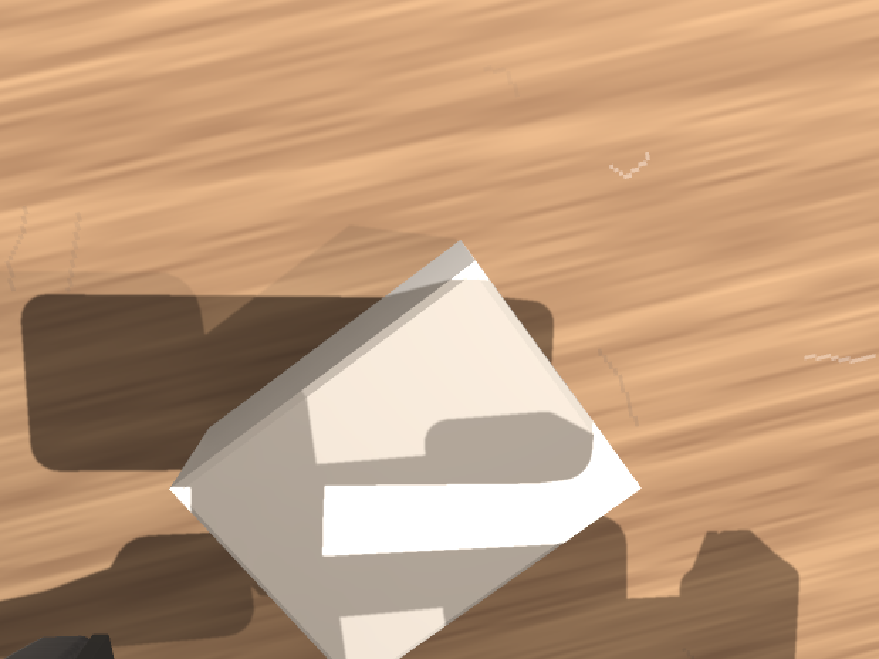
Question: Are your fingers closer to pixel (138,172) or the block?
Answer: The block.

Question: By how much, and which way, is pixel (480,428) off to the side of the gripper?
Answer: 0.003 meters left.

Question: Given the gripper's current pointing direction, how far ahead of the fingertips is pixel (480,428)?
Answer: 0.025 meters.

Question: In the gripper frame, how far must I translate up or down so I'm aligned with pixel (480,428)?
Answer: 0.016 meters up.

